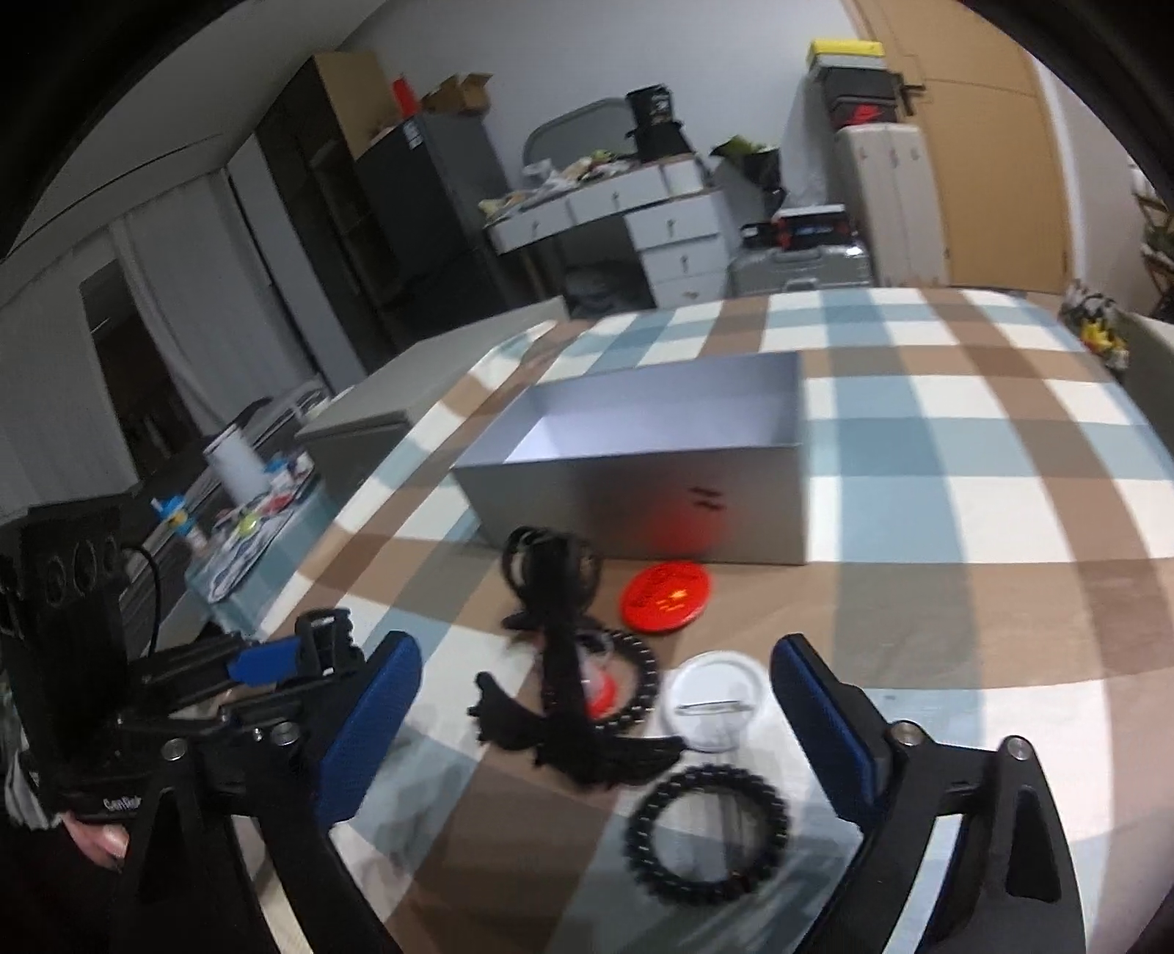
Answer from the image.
Which is at a greater distance from the camera, the box at (x=687, y=459) or the silver suitcase at (x=825, y=266)?
silver suitcase
I'm about to grab the red disc at (x=666, y=597). How wide is it, in inches? Leave out the unit.
1.6
what's the real distance the silver suitcase at (x=825, y=266) to the box at (x=687, y=459)
Report lengths in inches. Leave out the unit.
53.1
What's the depth to the red disc at (x=666, y=597), in inches? Leave out the unit.
7.7
